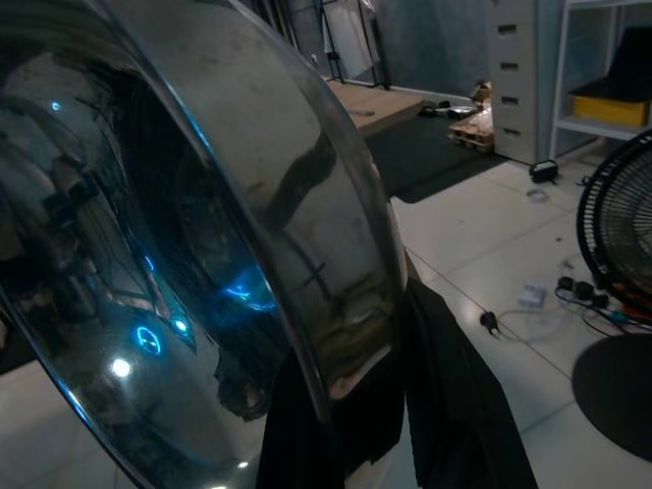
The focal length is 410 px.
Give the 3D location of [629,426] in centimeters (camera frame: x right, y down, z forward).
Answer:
(60.6, 36.8, 81.6)

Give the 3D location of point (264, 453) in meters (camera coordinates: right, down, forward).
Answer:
(-0.009, 0.033, 0.064)

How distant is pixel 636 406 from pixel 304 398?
105.2 centimetres

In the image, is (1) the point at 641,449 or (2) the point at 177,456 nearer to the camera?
(2) the point at 177,456

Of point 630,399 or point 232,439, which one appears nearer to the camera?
point 232,439

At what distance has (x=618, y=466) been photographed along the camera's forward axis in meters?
0.783

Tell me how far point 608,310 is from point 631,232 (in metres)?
0.474

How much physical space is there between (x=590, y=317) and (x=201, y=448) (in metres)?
1.162

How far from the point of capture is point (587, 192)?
69.8cm

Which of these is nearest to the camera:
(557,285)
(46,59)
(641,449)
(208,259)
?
(46,59)

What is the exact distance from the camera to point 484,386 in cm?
6.9

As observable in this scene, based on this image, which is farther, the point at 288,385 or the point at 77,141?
the point at 77,141

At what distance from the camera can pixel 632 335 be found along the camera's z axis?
96.8 centimetres

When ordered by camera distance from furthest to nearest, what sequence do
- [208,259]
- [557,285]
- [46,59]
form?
[557,285] → [208,259] → [46,59]

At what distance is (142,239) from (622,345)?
3.698ft

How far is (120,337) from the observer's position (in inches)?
7.30

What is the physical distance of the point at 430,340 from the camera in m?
0.074

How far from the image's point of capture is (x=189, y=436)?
0.169m

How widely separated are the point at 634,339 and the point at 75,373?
1.153 m

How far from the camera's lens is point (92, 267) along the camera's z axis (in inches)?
6.88

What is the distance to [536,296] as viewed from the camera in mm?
1167

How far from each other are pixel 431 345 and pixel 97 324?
16.7cm

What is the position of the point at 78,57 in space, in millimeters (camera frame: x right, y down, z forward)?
(-62, -46, 103)
